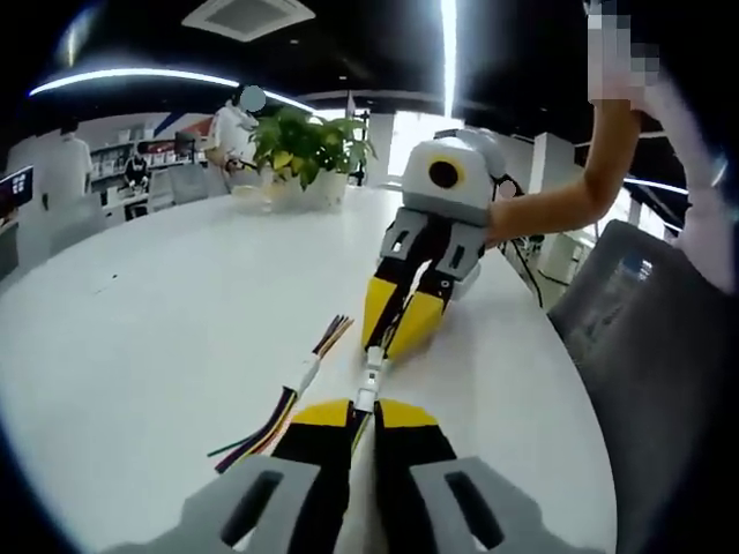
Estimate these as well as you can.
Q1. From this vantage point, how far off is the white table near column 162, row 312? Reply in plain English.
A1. Somewhere near 7.1 inches.

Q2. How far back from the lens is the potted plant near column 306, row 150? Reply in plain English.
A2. That's 22.2 inches.

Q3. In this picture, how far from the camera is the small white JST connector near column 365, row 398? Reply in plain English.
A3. 4.9 inches or so.

